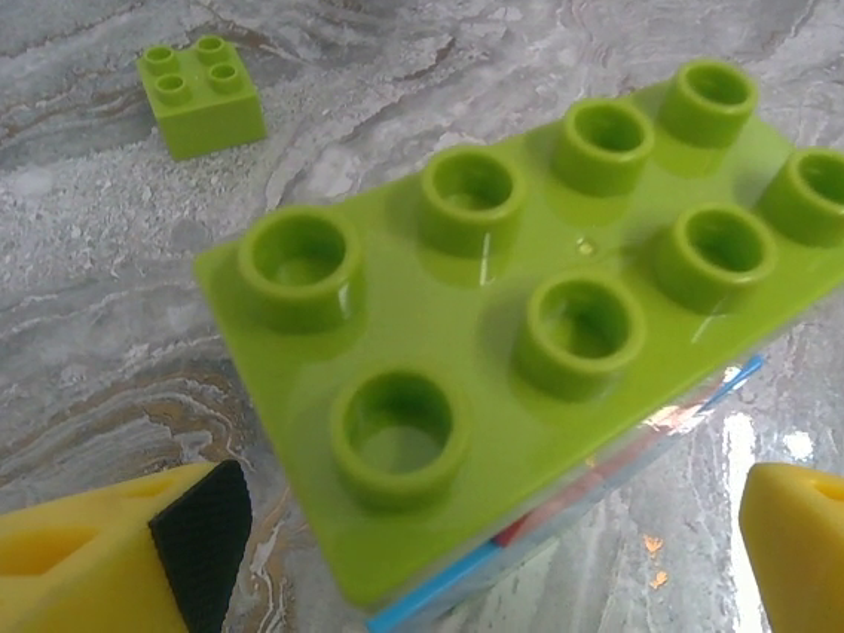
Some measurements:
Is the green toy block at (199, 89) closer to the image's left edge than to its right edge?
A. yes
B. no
A. yes
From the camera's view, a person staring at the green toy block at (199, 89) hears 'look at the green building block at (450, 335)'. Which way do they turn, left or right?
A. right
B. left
A. right
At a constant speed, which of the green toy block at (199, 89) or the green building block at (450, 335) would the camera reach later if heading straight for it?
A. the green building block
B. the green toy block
B. the green toy block
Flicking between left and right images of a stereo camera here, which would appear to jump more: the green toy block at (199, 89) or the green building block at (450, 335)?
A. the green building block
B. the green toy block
A. the green building block
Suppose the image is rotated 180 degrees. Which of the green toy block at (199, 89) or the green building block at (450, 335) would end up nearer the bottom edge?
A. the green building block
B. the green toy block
B. the green toy block
